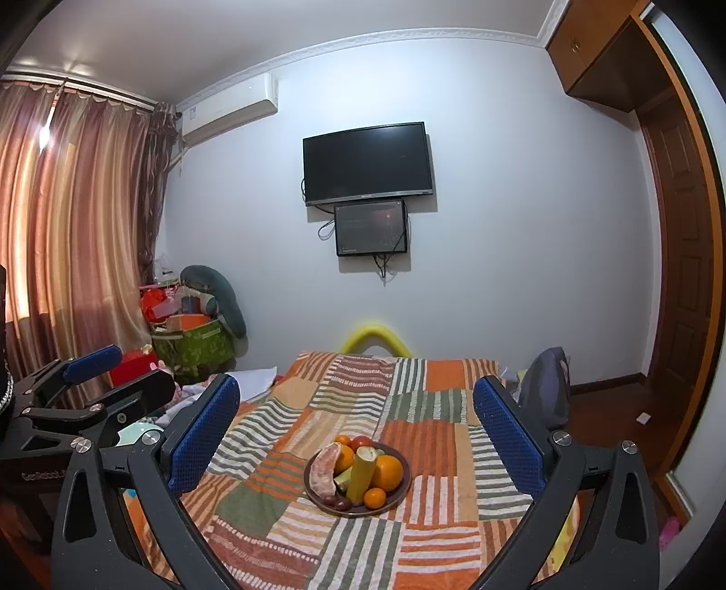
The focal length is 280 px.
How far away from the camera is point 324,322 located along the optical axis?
1719 mm

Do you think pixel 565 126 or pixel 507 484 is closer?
pixel 507 484

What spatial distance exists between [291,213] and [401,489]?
5.231ft

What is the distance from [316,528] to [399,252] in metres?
1.337

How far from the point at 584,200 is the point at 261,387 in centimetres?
200.2

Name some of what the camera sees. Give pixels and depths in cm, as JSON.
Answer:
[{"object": "striped patchwork cloth", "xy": [435, 535], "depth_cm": 29.6}]

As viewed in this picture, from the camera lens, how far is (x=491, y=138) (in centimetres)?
128.8

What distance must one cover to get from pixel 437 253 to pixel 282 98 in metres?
1.486

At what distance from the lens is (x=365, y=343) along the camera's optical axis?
1.654 m

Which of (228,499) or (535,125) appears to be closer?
(228,499)

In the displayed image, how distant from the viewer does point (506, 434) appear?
3.21 inches

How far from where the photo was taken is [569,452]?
0.055 m

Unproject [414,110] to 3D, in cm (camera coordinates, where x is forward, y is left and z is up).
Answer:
(136.4, -34.9, 112.6)

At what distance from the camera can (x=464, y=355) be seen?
1549 mm

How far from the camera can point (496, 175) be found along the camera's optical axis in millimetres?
1326

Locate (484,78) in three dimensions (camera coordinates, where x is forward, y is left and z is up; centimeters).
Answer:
(120.4, -80.9, 139.1)

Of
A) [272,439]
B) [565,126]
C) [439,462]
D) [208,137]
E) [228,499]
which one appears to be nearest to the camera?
[228,499]

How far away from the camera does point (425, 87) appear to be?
4.305 ft
